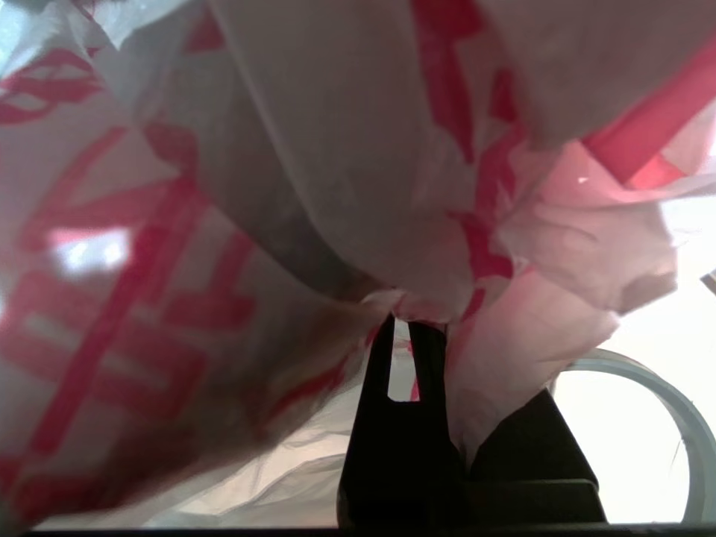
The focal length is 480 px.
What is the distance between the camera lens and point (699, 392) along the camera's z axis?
34.9 centimetres

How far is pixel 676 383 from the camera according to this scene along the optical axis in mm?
346

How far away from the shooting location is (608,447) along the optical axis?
350 mm

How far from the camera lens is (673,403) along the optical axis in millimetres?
348

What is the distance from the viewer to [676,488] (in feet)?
1.182

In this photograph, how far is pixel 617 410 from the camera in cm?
34.6

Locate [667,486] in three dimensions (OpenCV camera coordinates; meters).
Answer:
(0.247, 0.174, 0.360)

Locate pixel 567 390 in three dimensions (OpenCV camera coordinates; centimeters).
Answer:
(15.4, 8.9, 34.0)

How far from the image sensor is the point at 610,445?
350 millimetres

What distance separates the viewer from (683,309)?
1.105 ft

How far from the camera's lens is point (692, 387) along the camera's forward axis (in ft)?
1.141
